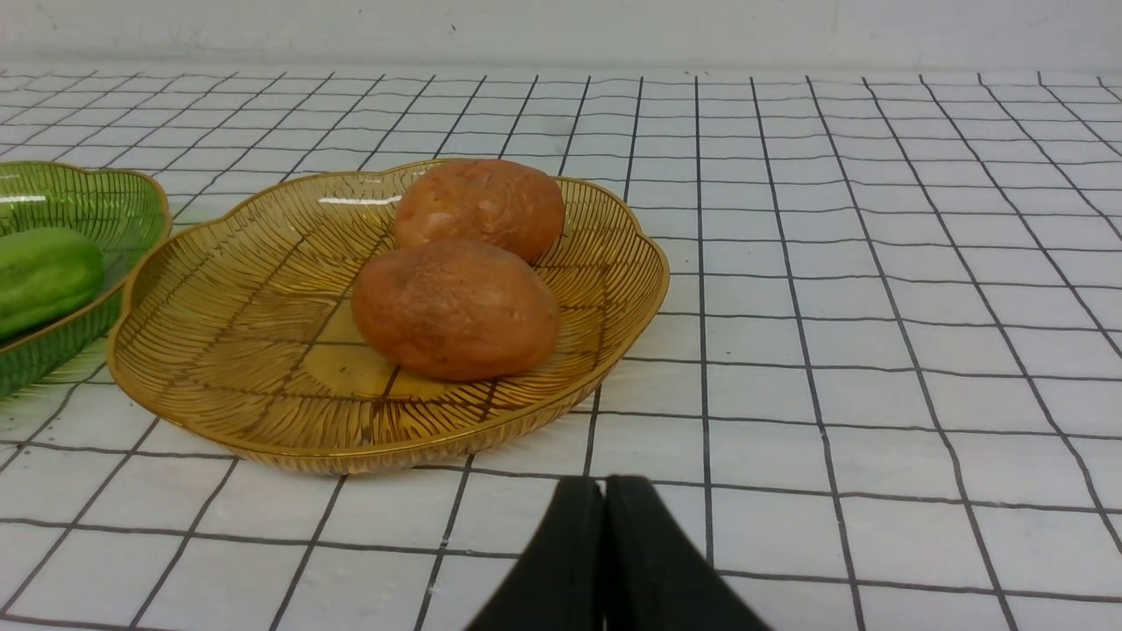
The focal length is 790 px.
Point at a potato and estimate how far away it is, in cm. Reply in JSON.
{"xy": [453, 305], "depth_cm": 32.6}
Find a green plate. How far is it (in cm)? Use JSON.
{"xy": [102, 202], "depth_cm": 47.2}
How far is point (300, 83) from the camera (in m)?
0.742
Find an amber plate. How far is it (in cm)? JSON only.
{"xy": [243, 358], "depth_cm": 37.9}
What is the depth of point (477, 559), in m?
0.284
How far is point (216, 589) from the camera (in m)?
0.278
